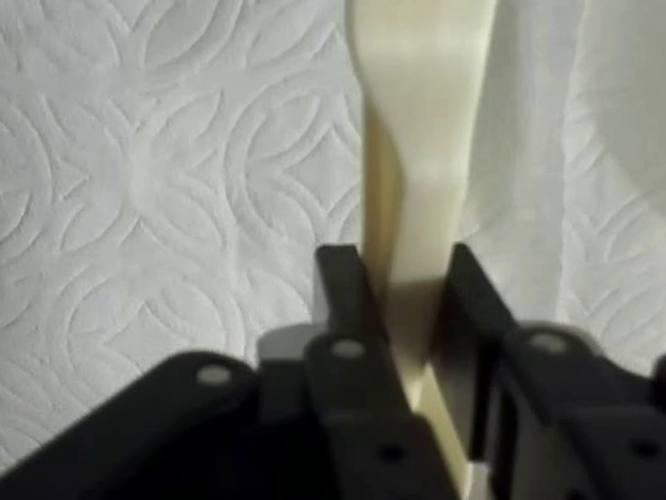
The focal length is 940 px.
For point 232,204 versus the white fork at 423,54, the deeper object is point 232,204.
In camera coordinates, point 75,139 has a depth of 24.5 centimeters.
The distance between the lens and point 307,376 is 12.5 centimeters.
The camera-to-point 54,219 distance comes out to 25.4 centimeters.
